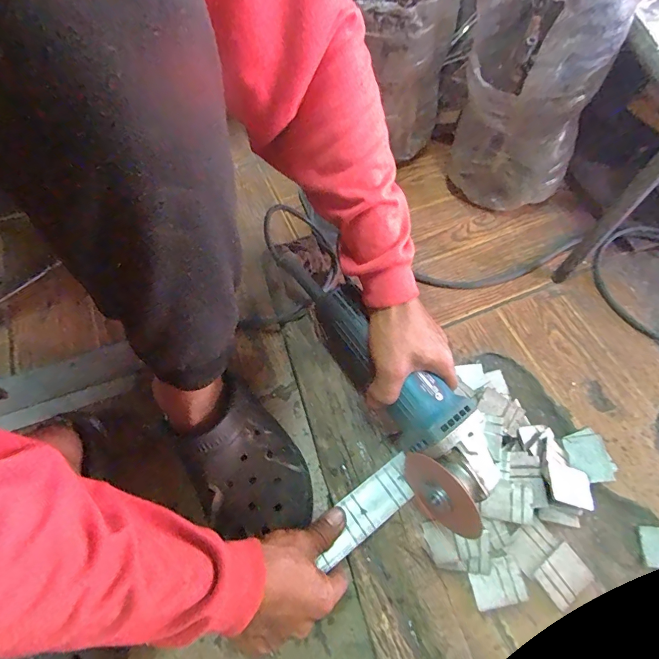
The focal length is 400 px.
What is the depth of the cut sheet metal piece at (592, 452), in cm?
45.4
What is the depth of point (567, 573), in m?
0.400
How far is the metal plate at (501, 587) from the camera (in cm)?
39.4
